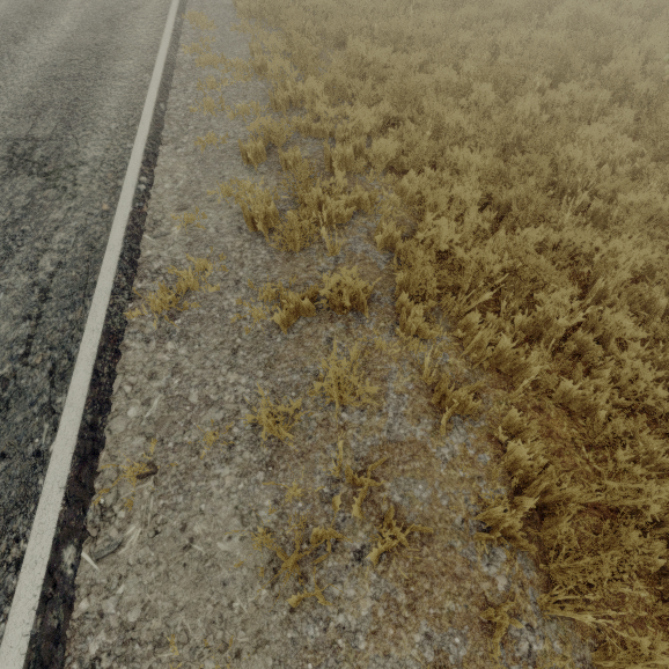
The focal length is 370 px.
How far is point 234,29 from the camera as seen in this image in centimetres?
953

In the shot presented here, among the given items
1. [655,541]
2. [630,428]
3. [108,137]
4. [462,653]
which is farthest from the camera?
[108,137]

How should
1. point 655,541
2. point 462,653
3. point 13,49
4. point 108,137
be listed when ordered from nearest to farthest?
point 462,653
point 655,541
point 108,137
point 13,49

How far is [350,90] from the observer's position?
6.88m

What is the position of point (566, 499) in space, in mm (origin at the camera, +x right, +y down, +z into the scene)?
(1818, 1290, 2824)

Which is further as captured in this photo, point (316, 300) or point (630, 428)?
point (316, 300)

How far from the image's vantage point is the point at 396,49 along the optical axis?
841 cm

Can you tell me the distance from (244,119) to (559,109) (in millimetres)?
5578

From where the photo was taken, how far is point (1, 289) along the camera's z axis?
4257mm

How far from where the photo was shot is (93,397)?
3.52 metres

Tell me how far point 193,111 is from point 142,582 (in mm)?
7451

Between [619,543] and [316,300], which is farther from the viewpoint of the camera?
[316,300]

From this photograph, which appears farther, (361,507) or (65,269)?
(65,269)

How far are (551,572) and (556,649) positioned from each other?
460 mm

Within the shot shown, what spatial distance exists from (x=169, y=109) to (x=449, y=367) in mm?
7048

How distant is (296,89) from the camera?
677 cm

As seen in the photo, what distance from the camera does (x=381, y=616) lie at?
101 inches

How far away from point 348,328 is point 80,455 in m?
2.69

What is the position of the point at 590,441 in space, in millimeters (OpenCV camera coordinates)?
(2394, 999, 3368)

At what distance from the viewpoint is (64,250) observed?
464cm

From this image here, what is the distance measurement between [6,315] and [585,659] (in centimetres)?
593

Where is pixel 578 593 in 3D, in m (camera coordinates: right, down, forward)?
(1.66, 1.76, 2.45)

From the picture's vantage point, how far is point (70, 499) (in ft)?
9.84
